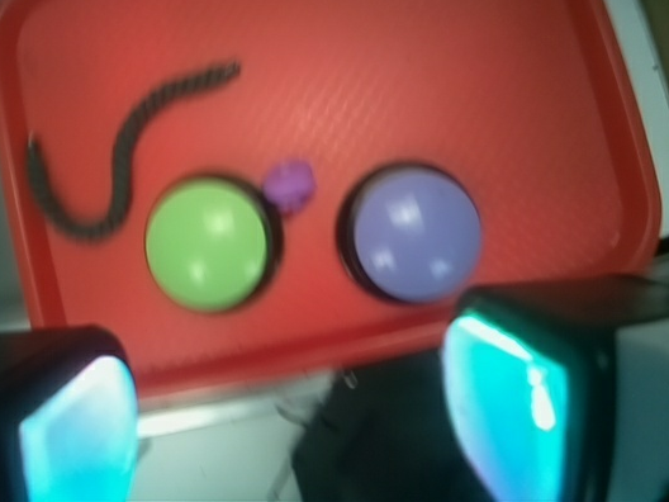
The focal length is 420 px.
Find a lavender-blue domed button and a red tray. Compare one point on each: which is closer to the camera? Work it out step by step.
Lavender-blue domed button: at (413, 223), depth ≈ 23.8 cm
Red tray: at (427, 27), depth ≈ 27.0 cm
Comparison: 23.8 < 27.0
Closer: lavender-blue domed button
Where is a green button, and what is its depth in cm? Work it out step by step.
Position in the image: (204, 238)
Edge pixels: (207, 178), (207, 311)
Size in the image = 311 - 178 = 133 px
True size ≈ 7.7 cm
Depth = focal length × true size / size in the image = 420 × 7.7 / 133 = 24.3 cm
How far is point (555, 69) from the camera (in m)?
0.267
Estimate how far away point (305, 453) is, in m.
0.255
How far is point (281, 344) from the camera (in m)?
0.266
